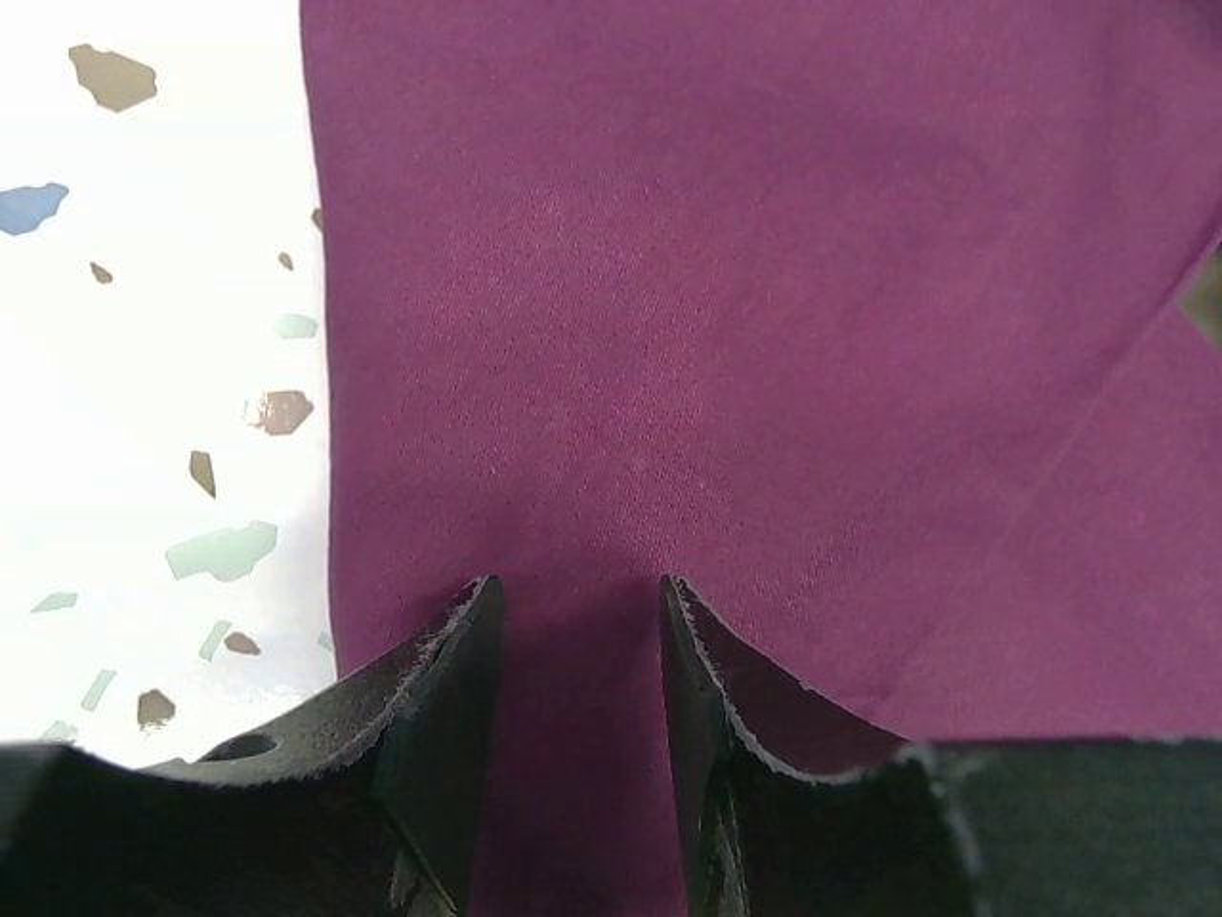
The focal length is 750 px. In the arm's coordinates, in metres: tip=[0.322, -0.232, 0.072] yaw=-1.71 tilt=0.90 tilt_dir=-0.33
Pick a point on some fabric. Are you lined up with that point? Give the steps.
Fabric: at (770, 304)
Going straight down, the gripper lands at: (555, 569)
Error right in the picture ~ 0.057 m
Error up in the picture ~ 0.068 m
Picture right, in the arm's axes = (cos(yaw), sin(yaw)) = (cos(-1.71), sin(-1.71)) = (-0.139, -0.990)
Picture up, in the arm's axes = (-sin(yaw), cos(yaw)) = (0.990, -0.139)
Move = error right * picture right + error up * picture up = 0.057 * (-0.139, -0.990) + 0.068 * (0.990, -0.139) = (0.059, -0.066) m
New position = tip + move = (0.322, -0.232) + (0.059, -0.066) = (0.381, -0.298) m
Distance to move = sqrt(0.059**2 + (-0.066)**2) = 0.089 m
Lined up (within 0.02 m)? 0.089 >= 0.02, so no
